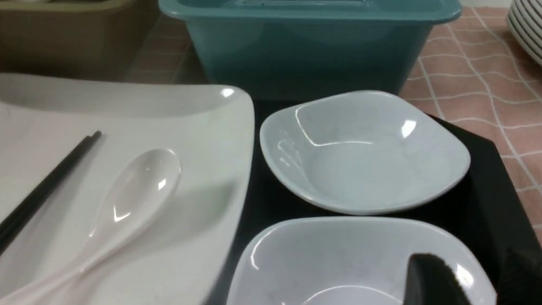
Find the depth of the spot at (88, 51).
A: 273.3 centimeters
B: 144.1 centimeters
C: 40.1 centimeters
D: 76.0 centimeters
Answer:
C
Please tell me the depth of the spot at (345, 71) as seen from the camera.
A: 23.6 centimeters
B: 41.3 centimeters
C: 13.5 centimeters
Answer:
B
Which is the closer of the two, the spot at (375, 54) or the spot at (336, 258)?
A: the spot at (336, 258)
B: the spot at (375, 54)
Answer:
A
